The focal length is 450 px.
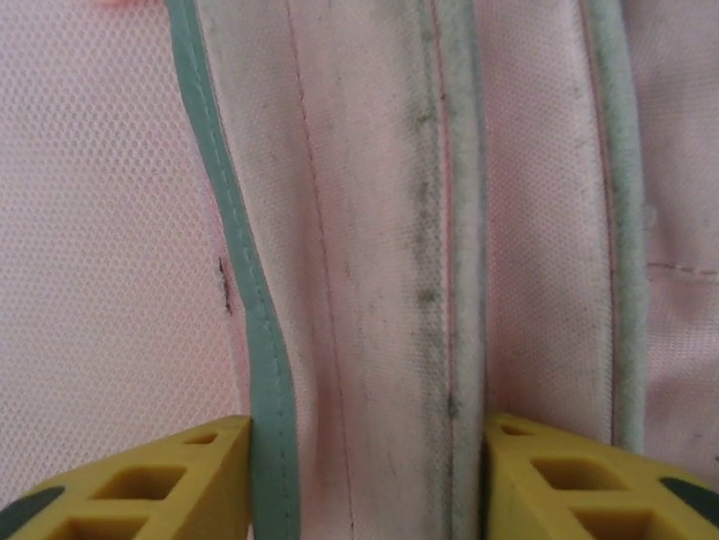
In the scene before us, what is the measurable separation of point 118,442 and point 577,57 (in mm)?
127

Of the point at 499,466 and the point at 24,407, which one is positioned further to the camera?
the point at 24,407

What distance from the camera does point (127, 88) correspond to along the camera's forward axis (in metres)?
0.092

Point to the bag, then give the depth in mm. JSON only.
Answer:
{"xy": [356, 223], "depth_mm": 83}

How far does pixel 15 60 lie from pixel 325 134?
67 mm

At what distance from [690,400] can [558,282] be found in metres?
0.049

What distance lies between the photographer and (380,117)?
0.075 m

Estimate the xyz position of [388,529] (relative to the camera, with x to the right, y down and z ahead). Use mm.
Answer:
(6, 52, 89)

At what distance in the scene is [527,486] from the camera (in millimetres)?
64

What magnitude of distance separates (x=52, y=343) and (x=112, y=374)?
16mm

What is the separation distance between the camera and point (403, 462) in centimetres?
8.2

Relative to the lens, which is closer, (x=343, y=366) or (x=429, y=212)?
(x=429, y=212)

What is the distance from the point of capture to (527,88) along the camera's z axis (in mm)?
81

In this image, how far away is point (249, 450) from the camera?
0.288ft

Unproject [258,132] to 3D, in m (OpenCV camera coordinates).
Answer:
(-0.019, -0.027, 0.086)

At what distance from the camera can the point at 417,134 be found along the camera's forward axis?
7.0cm

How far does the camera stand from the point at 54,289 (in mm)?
102
